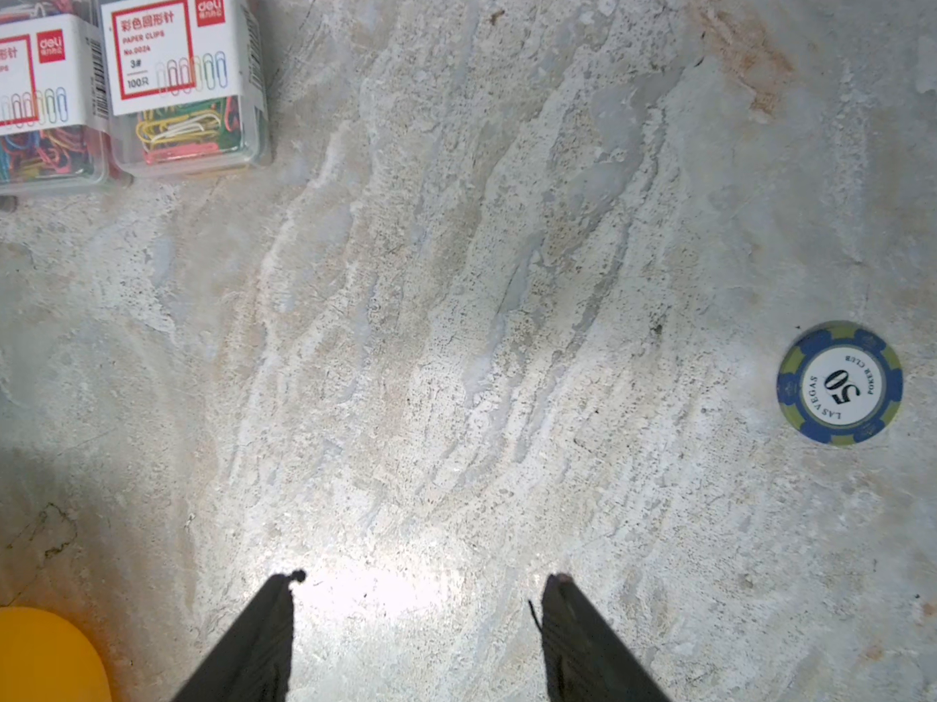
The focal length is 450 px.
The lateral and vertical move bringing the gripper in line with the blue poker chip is 0.154 m right and 0.003 m up.
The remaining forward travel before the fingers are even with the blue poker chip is 0.079 m.
